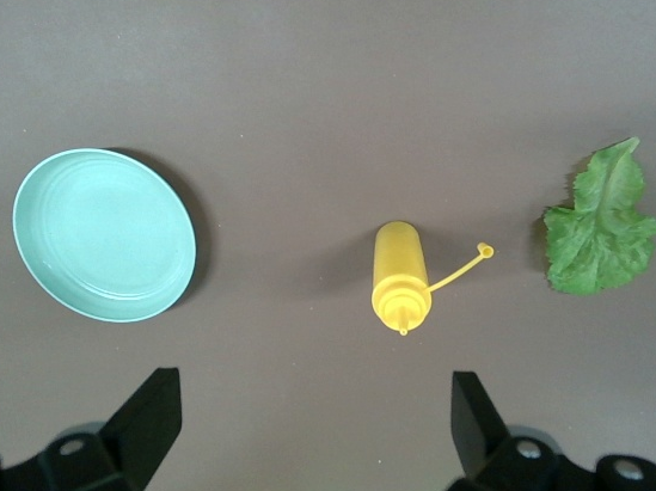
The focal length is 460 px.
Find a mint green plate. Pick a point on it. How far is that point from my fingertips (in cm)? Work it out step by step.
Where the fingertips would meet: pixel (320, 381), depth ≈ 16.4 cm
Mint green plate: pixel (102, 228), depth ≈ 50.7 cm
Forward = object depth - fingertip depth = 50.7 - 16.4 = 34.3 cm
Right of the fingertips ≈ -26.4 cm
Down from the fingertips ≈ -4.3 cm
Straight-line distance = √(forward² + right² + down²) = √(34.3² + (-26.4)² + (-4.3)²) = 43.5 cm
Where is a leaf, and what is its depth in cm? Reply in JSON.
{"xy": [599, 240], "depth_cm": 47.8}
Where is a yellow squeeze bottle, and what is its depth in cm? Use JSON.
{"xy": [402, 295], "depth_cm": 35.4}
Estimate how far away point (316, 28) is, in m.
0.437
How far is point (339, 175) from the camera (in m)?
0.480
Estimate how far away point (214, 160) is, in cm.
48.3
